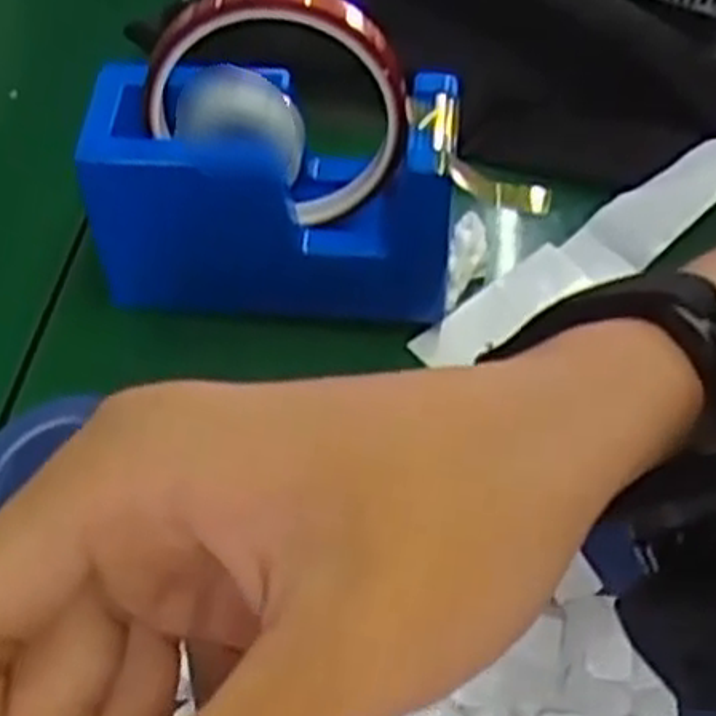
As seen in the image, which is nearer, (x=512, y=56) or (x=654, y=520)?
(x=654, y=520)

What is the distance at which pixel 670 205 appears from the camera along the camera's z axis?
0.436m

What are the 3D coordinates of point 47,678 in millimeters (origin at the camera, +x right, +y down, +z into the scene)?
(-50, 52, 161)

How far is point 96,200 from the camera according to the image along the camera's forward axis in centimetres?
36.8

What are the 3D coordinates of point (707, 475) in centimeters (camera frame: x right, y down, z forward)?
(7.1, 2.5, 21.5)

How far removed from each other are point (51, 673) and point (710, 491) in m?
0.134

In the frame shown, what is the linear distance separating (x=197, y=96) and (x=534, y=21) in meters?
0.165

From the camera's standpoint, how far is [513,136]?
1.538 feet

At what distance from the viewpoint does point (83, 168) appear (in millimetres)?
361

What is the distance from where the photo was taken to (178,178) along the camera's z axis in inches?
14.22

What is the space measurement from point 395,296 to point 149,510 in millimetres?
254

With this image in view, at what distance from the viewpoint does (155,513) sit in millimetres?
151

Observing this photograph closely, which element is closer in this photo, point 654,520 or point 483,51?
point 654,520

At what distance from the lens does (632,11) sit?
45.9 centimetres

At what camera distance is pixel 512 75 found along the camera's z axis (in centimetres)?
46.4

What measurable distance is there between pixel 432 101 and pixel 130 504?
25.1cm

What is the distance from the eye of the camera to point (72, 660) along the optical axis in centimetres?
16.4

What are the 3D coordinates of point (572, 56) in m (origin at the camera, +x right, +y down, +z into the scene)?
(0.089, -0.124, 0.463)

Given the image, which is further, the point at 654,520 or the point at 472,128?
the point at 472,128

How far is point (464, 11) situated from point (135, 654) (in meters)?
0.351

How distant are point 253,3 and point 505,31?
16.7 centimetres
